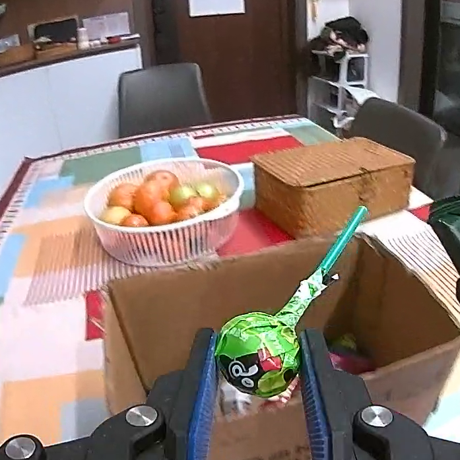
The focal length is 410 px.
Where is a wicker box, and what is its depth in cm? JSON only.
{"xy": [308, 189], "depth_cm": 58.1}
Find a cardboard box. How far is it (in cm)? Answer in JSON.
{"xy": [154, 314], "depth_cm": 32.9}
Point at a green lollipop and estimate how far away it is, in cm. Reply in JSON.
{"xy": [257, 347], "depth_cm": 10.9}
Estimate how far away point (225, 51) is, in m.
2.289
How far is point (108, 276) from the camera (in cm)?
56.3
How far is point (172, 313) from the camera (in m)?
0.334
